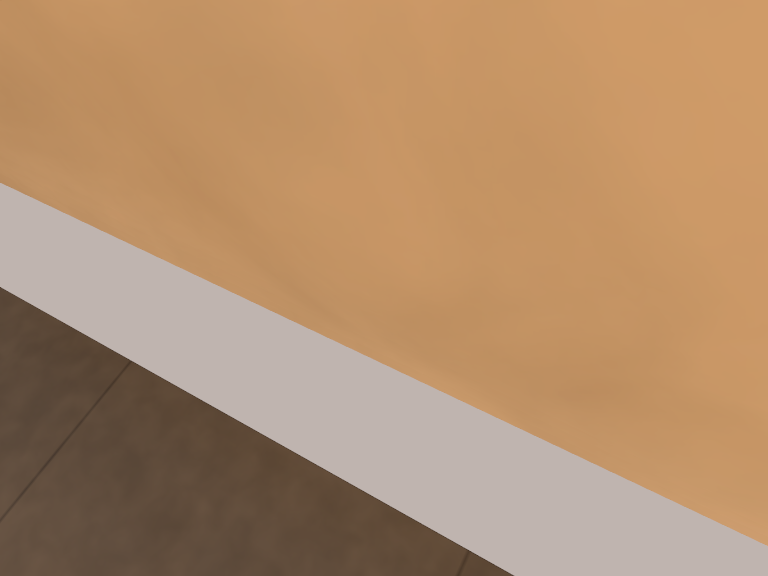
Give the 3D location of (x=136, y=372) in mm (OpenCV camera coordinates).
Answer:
(-400, 136, 942)

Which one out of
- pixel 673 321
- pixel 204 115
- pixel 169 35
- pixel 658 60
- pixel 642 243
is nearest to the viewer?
pixel 658 60

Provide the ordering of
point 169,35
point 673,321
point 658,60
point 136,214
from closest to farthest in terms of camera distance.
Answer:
point 658,60, point 673,321, point 169,35, point 136,214

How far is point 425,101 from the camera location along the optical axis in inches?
16.67

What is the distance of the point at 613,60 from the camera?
0.327 meters

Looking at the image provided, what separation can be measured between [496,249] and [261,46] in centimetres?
26.0

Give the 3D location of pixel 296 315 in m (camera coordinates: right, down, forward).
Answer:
(-0.140, 0.044, 0.934)

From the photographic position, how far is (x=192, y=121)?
0.614m

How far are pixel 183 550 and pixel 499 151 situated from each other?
683mm

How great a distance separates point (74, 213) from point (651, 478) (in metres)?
1.071

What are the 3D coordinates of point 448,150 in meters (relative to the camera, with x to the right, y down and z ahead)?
(0.050, -0.107, 0.452)

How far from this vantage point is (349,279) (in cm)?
72.7

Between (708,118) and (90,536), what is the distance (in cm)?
88.1

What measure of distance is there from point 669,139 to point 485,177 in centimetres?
14.1

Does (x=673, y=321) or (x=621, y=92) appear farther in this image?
(x=673, y=321)

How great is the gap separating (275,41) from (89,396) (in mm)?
710

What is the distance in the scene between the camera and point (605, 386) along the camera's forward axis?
0.619 m

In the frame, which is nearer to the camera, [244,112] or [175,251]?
[244,112]

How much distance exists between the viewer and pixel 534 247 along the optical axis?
1.619 feet

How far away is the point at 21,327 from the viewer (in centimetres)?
100.9

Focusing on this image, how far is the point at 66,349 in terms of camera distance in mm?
977

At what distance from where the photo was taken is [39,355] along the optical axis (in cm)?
97.5

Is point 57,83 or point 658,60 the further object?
point 57,83
